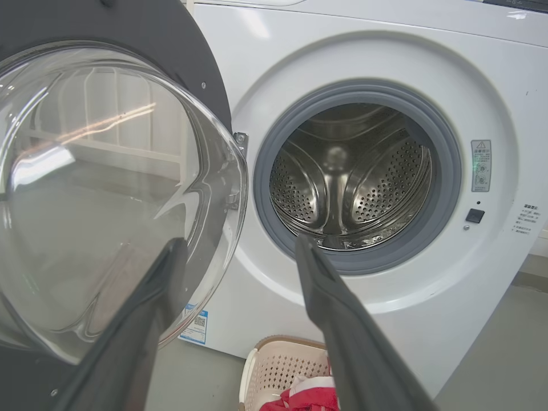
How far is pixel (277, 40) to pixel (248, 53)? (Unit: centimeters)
4.7 centimeters

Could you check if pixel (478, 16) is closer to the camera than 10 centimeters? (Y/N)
N

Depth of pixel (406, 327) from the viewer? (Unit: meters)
0.528 meters

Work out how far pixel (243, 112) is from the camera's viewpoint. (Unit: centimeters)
47.7 centimeters

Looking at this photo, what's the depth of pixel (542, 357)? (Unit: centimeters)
94.8 centimeters

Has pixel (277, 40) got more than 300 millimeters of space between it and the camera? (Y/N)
Y

